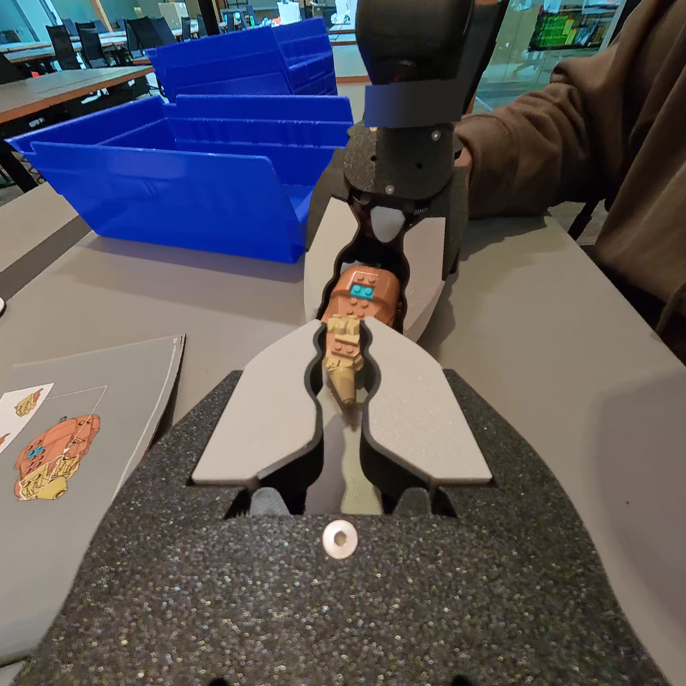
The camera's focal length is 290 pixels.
Can you tell me whether pixel (160, 196) or pixel (682, 389) is closer to the camera?

pixel (682, 389)

Which is further off, pixel (58, 276) or pixel (75, 377)?

pixel (58, 276)

Guess how far pixel (644, 479) is from the lens. In millimeters, please.

156 mm

So is pixel (481, 146) further from the camera than 500 mm, would you say?

nope

I want to know how far pixel (124, 217) is from the camera. In millimeters, please.

315 mm

Estimate the true distance between pixel (75, 377) and pixel (481, 146). In millimeters, please.

392 mm

